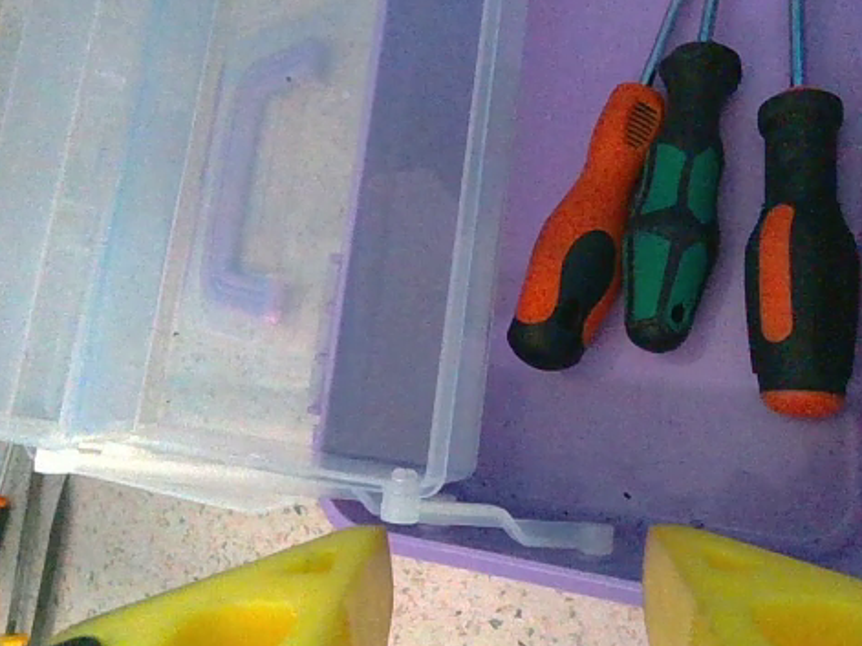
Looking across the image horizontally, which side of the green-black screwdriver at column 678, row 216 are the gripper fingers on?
left
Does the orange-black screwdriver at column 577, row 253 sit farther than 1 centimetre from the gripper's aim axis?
yes
